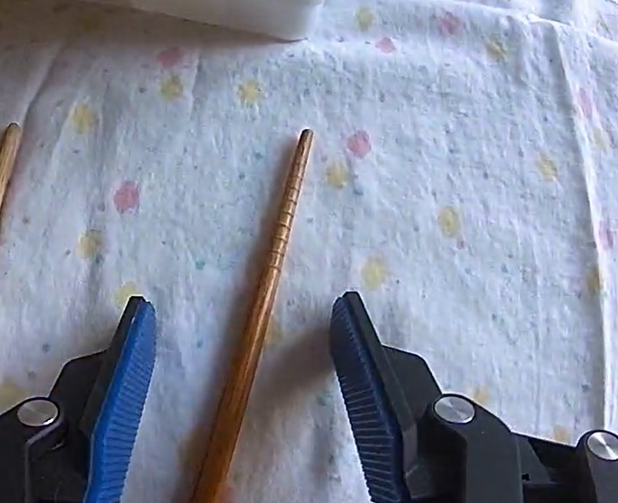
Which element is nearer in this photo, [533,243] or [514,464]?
[514,464]

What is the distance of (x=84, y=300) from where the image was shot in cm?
12.9

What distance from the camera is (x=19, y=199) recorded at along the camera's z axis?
13.6cm

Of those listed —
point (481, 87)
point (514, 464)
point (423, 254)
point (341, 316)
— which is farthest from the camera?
point (481, 87)

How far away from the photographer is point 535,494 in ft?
0.24

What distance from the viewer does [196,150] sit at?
14.7 centimetres

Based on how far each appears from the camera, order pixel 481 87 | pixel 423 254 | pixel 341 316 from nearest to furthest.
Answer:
pixel 341 316 < pixel 423 254 < pixel 481 87

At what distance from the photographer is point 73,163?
142 mm

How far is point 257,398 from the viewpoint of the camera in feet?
0.41

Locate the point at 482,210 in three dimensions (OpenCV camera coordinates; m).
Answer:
(0.051, -0.011, 0.147)

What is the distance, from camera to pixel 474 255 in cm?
14.2

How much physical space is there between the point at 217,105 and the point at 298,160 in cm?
3.1

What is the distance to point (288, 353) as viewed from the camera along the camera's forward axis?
0.422 ft

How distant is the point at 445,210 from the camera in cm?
14.6

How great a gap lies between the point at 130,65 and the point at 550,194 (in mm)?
140

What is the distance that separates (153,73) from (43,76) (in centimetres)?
3.9

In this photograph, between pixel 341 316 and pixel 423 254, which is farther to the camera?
pixel 423 254

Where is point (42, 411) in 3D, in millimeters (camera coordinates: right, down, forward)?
(-43, 28, 76)

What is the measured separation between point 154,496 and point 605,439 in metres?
0.10

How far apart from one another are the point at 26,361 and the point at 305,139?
3.90 inches

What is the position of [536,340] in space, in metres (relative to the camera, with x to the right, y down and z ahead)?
(0.063, 0.026, 0.135)

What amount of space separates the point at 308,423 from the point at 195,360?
3.1cm

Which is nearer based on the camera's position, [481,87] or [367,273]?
[367,273]
